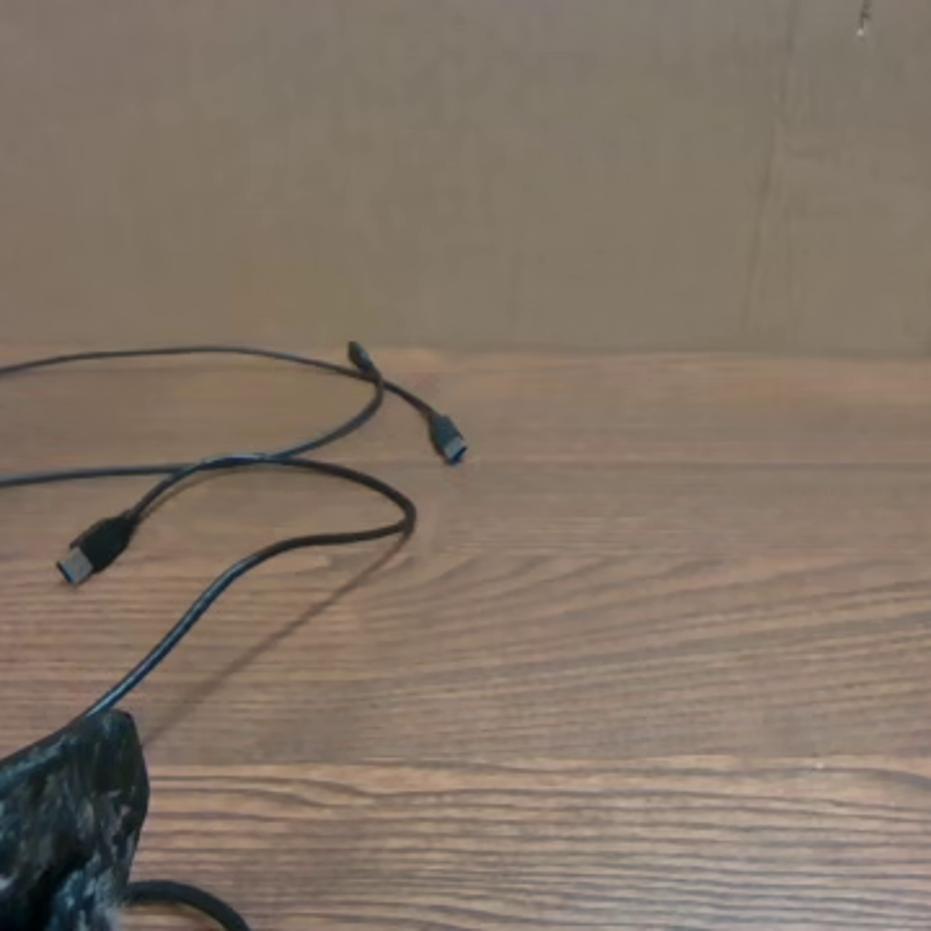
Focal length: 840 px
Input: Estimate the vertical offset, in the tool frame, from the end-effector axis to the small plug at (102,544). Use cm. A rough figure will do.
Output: 13 cm down
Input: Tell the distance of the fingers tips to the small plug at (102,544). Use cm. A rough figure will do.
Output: 36 cm
